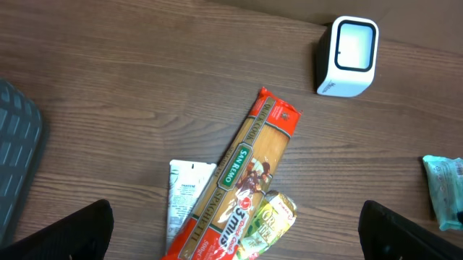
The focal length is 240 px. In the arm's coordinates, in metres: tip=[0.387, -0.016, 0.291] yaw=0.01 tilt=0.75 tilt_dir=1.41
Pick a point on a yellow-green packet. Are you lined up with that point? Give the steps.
Yellow-green packet: at (273, 219)
Going straight down, the gripper lands at: (203, 201)
Error right in the picture ≈ 0.103 m
Error up in the picture ≈ -0.024 m
Picture right, in the arm's axes = (cos(yaw), sin(yaw)) = (cos(0.01), sin(0.01)) = (1.000, 0.010)
Picture up, in the arm's axes = (-sin(yaw), cos(yaw)) = (-0.010, 1.000)
Move = error right * picture right + error up * picture up = 0.103 * (1.000, 0.010) + (-0.024) * (-0.010, 1.000) = (0.103, -0.023) m
Goal = tip + move = (0.387, -0.016) + (0.103, -0.023) = (0.490, -0.039) m
Distance to move = sqrt(0.103^2 + (-0.023)^2) = 0.106 m
Lined up (within 0.02 m)? 0.106 >= 0.02, so no
